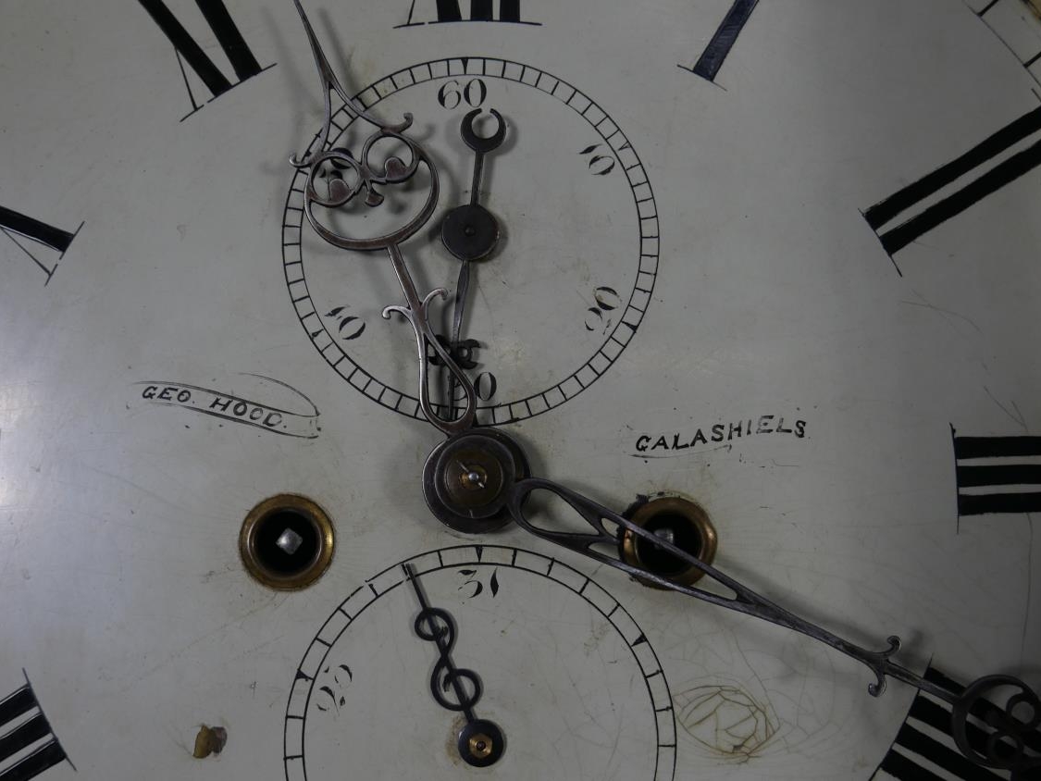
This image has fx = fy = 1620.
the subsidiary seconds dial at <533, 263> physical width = 72 millimetres
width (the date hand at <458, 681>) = 10 millimetres
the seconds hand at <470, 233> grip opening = 11 millimetres
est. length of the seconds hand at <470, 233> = 56 millimetres
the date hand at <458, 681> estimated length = 41 millimetres
